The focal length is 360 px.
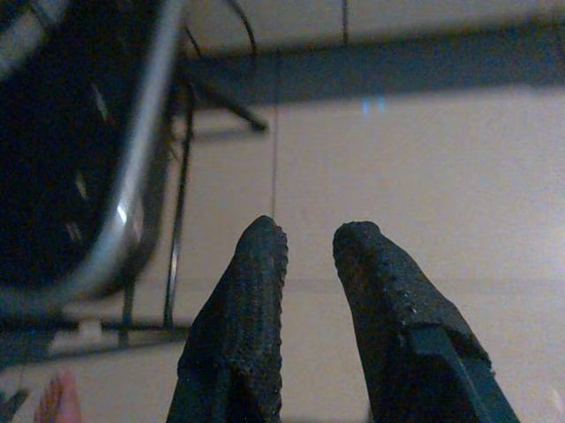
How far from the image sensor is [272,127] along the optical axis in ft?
2.38

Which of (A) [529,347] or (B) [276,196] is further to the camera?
(B) [276,196]

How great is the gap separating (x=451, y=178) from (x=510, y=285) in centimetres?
19.5

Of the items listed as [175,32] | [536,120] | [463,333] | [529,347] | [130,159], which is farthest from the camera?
[536,120]

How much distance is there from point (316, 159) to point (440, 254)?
0.917ft

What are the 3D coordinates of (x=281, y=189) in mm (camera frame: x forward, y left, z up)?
(685, 7, 44)

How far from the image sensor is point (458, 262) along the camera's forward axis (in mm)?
574

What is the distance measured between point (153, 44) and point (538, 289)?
60.8cm

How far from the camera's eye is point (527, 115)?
61.9cm

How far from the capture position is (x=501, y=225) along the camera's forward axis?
1.891ft

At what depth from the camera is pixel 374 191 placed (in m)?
0.64

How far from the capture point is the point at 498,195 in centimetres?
59.1

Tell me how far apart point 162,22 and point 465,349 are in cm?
34.7

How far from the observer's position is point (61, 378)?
0.60 meters

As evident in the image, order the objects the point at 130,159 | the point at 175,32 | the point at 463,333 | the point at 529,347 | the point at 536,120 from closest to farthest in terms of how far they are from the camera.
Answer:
the point at 463,333, the point at 130,159, the point at 175,32, the point at 529,347, the point at 536,120

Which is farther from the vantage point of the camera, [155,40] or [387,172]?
[387,172]

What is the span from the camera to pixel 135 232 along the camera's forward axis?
0.27 metres

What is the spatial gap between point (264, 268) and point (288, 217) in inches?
23.14

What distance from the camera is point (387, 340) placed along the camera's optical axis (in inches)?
2.56

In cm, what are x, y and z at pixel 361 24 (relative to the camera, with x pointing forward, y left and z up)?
(64.8, -14.0, 34.3)

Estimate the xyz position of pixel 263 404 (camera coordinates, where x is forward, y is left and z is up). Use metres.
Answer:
(0.061, 0.004, -0.033)

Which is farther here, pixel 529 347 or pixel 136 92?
pixel 529 347

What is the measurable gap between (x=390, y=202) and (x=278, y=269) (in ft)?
1.90
